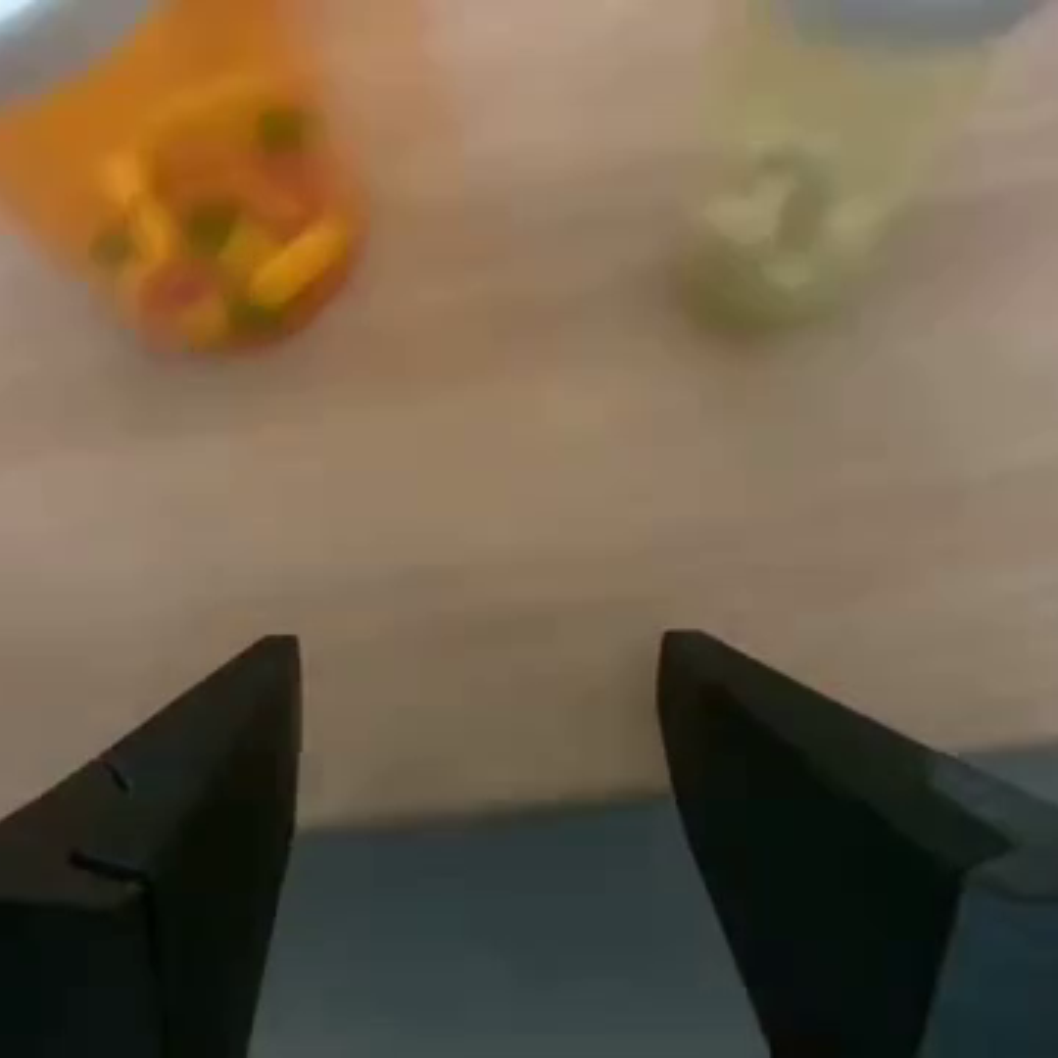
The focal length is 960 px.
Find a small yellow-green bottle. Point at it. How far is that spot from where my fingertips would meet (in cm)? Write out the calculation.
Where the fingertips would meet: at (506, 690), depth ≈ 10.9 cm
Small yellow-green bottle: at (850, 83), depth ≈ 12.0 cm
Forward = object depth − fingertip depth = 12.0 − 10.9 = 1.1 cm
Right of the fingertips ≈ 4.5 cm
Down from the fingertips ≈ -7.4 cm
Distance = √(forward² + right² + down²) = √(1.1² + 4.5² + (-7.4)²) = 8.7 cm
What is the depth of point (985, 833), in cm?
6.3
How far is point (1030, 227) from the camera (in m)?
0.112
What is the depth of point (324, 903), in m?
0.148
